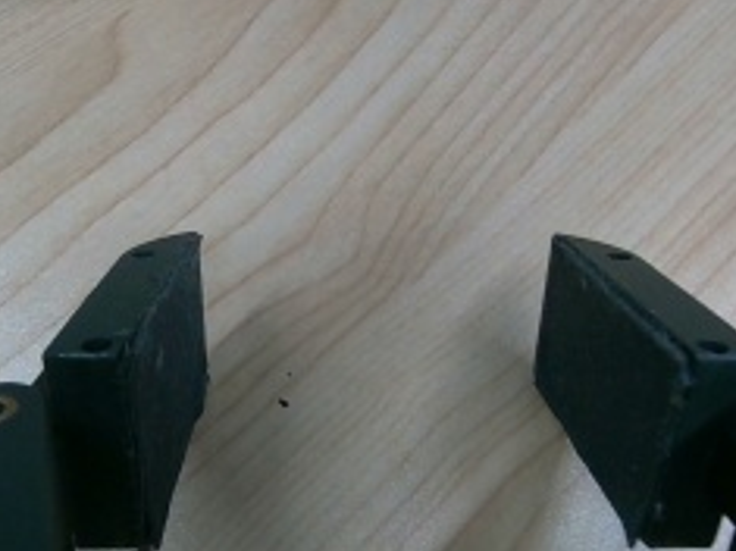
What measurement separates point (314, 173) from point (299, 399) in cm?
4.4

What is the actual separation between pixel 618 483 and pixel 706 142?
0.284ft

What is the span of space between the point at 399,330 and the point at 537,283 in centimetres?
2.6

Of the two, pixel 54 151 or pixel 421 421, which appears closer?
pixel 421 421

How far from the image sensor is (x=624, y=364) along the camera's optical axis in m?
0.074

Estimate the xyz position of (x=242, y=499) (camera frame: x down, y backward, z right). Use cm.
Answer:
(3.3, -9.8, -1.8)

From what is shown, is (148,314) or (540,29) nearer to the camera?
(148,314)

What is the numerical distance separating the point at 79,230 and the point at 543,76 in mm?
96

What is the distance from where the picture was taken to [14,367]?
4.12 inches

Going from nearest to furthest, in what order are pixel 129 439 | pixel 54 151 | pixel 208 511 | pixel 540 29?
pixel 129 439, pixel 208 511, pixel 54 151, pixel 540 29

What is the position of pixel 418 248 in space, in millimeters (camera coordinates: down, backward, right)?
(-5, -120, 9)

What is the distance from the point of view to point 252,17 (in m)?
0.146

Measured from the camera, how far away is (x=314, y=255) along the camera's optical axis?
11.8 cm

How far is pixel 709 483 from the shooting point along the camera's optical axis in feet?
0.221

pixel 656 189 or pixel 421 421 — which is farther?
pixel 656 189

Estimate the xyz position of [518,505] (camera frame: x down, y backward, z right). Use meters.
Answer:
(0.034, -0.100, 0.022)

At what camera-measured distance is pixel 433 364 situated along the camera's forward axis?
110 millimetres

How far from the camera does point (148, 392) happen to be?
7.1cm

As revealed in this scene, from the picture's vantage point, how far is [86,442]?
66 mm

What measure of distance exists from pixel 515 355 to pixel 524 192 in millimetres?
33

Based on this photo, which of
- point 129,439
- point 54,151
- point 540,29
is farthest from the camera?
point 540,29

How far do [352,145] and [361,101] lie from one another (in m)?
0.011

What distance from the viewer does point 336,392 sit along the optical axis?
10.7 cm
